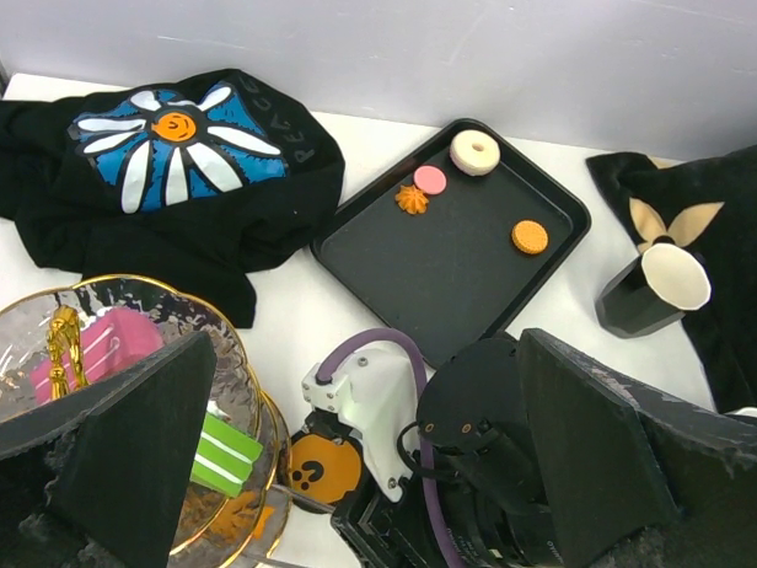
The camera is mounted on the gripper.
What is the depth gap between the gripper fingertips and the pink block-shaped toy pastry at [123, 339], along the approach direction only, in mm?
About 65 millimetres
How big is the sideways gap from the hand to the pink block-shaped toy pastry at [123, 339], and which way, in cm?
12 centimetres to the left
